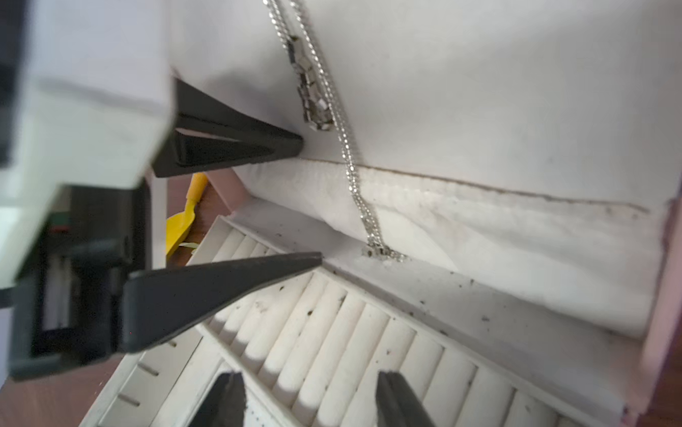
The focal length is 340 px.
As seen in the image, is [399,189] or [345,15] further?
[399,189]

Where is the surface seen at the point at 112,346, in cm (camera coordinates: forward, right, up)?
(11.5, -8.1, -4.4)

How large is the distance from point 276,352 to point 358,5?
0.528 feet

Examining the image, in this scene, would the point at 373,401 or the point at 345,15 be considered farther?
the point at 373,401

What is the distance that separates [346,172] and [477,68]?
0.08 metres

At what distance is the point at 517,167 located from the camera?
113 mm

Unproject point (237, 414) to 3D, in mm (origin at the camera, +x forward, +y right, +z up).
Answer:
(90, -27, -48)

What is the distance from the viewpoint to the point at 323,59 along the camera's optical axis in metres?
0.13

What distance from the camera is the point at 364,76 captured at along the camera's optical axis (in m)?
0.12

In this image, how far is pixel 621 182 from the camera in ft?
0.32

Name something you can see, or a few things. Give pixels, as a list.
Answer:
- ring rolls (350, 344)

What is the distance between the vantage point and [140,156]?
67mm

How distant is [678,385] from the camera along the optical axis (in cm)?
17.4

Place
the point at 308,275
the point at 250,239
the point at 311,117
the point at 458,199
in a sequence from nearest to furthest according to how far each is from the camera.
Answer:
the point at 458,199 → the point at 311,117 → the point at 308,275 → the point at 250,239

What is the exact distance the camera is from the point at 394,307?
0.17 m

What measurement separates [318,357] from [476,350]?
0.238 feet

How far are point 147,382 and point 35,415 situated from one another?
0.34 meters

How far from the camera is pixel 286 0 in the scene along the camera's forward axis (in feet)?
0.37
